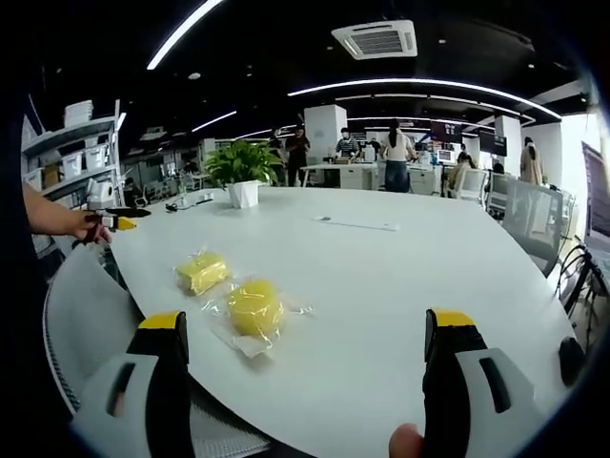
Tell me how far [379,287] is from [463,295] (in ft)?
0.541

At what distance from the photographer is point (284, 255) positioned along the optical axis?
0.479 metres

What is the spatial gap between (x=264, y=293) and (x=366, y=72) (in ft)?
14.037

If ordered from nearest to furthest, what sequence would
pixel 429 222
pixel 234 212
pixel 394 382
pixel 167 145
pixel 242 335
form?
pixel 394 382, pixel 242 335, pixel 429 222, pixel 234 212, pixel 167 145

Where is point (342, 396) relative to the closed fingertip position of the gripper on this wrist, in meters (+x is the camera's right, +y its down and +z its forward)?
(0.025, 0.116, 0.018)

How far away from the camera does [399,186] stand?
8.405ft

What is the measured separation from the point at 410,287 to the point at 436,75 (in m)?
4.160

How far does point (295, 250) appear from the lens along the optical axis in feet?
1.651

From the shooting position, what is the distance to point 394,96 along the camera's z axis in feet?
13.519

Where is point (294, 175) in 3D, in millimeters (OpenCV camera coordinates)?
(-255, -1040, 4030)

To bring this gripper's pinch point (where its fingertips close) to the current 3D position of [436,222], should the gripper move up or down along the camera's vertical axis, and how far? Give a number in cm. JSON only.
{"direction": "up", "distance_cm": 6.7}

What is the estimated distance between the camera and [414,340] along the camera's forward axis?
0.668 ft

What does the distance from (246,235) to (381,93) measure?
515.5cm

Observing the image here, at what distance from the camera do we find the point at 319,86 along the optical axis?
3446mm

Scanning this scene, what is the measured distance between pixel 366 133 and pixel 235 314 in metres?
6.725

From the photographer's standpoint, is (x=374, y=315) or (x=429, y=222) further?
(x=429, y=222)

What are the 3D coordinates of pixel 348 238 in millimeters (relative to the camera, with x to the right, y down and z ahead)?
(119, 34, 564)

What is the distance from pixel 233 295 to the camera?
0.269m

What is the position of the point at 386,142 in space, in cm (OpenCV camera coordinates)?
(112.9, -117.5, 251.3)

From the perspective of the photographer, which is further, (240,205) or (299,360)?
(240,205)

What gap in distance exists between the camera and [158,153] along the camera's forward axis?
4699 millimetres

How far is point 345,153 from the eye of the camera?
427.7 centimetres

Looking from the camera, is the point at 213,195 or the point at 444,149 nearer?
the point at 213,195

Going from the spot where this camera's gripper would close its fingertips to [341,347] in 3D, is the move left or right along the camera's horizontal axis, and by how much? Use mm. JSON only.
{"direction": "right", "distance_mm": 32}

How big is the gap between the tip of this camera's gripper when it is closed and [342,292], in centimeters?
21.4

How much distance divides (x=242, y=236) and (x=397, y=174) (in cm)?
251.8

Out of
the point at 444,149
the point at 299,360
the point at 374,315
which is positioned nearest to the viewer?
the point at 299,360
